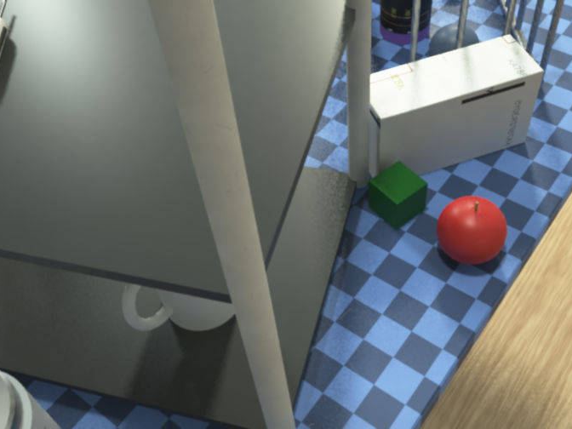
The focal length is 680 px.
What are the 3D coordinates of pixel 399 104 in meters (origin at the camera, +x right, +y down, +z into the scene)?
(0.104, -0.100, 0.617)

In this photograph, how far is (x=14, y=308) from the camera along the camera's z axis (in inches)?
24.24

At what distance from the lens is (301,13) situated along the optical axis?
1.717ft

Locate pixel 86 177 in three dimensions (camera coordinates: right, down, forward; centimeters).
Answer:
(-12.7, -2.4, 43.2)

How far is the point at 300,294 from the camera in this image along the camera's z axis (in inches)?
23.60

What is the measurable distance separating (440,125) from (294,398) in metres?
0.287

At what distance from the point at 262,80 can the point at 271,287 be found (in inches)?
8.07

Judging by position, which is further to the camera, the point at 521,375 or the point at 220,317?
the point at 521,375

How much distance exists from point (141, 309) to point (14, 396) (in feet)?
0.638

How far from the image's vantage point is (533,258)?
143.4 centimetres

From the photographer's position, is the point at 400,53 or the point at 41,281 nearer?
the point at 41,281

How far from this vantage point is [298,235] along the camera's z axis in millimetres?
640

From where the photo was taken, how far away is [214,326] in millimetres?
584

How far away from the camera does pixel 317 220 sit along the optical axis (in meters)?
0.650

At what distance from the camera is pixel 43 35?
0.533m

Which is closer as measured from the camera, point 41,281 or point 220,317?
point 220,317

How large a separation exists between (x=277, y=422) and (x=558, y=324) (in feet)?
3.350

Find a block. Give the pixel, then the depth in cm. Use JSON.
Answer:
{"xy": [397, 195], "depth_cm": 62.3}

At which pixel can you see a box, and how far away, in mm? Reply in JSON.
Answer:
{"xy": [452, 106], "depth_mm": 625}
